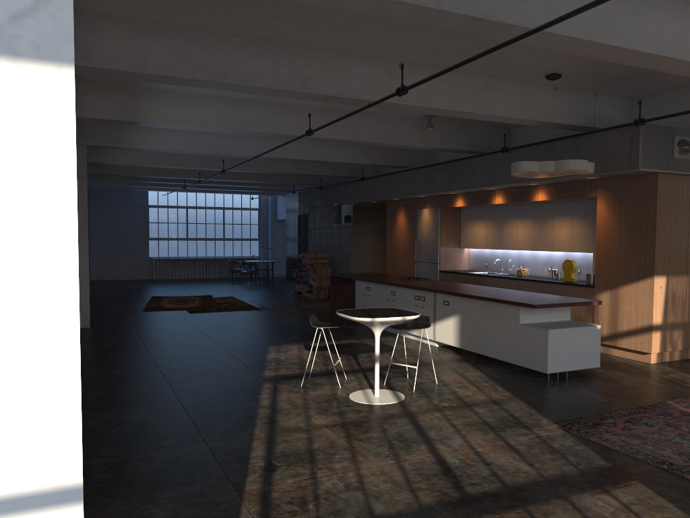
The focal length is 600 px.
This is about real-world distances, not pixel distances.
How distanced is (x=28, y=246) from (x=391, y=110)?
997cm

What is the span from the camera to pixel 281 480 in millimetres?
4364

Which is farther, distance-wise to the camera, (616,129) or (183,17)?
(616,129)

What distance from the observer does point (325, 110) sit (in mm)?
10209

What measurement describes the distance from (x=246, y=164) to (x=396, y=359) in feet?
28.3

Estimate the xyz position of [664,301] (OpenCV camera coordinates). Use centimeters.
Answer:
(421, 42, 853)

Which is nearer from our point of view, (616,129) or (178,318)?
(616,129)

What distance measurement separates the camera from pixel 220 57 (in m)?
6.55

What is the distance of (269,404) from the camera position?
6336mm

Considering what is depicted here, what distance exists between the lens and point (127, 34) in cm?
613

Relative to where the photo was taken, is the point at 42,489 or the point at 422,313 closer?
the point at 42,489

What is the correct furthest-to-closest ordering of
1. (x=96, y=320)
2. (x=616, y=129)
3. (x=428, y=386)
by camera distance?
(x=96, y=320) > (x=616, y=129) > (x=428, y=386)

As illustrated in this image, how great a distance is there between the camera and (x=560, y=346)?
7456 millimetres

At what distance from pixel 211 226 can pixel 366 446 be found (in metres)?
21.6

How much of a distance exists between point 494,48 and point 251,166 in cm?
1143

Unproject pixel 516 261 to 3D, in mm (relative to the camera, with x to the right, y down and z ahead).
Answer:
(2994, -219, 12231)

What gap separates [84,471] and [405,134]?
8077mm

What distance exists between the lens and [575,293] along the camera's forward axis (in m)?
9.75

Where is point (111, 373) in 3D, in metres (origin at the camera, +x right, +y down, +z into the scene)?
(-3.34, 1.31, 7.71)

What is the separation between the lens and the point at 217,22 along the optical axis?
6134 millimetres

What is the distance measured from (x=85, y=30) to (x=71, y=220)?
20.1 ft

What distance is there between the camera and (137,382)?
7254mm

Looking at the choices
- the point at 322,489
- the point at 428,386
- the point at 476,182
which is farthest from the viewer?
the point at 476,182
